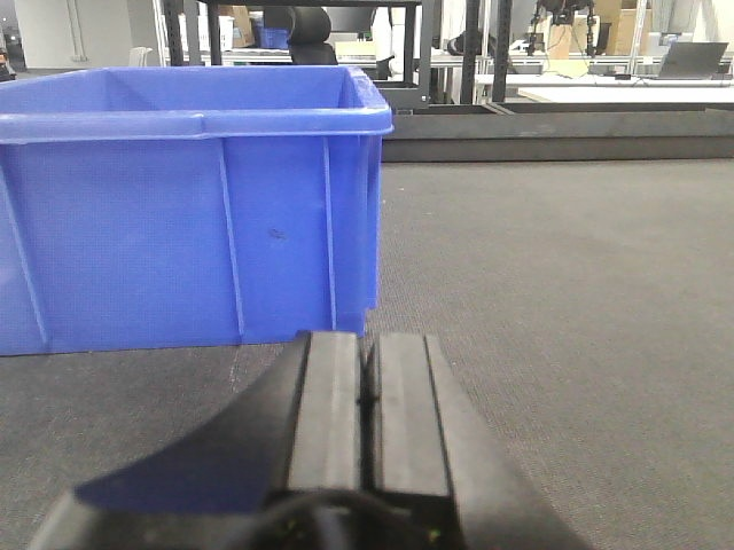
**Question:** How much distance separates the camera from the point at (273, 253)? Tell me briefly.
**Answer:** Around 15 inches.

**Question:** How much distance separates the camera from the point at (64, 92)? Tell me briefly.
**Answer:** Around 23 inches.

**Question:** How much distance separates the camera from the point at (501, 249)? Tell me briefly.
**Answer:** Around 24 inches.

**Question:** How much distance separates the camera from the point at (663, 305)? Tell me briefly.
**Answer:** Around 19 inches.

**Question:** How much distance separates the camera from the point at (653, 214)? Tell me briefly.
**Answer:** Around 29 inches.

**Question:** How much distance separates the camera from the point at (475, 163)? Tell me briefly.
**Answer:** Around 38 inches.

**Question:** If you measured straight from the point at (64, 92) to the point at (501, 249) with a ruler, what would you get? Tell me briefly.
**Answer:** About 19 inches apart.

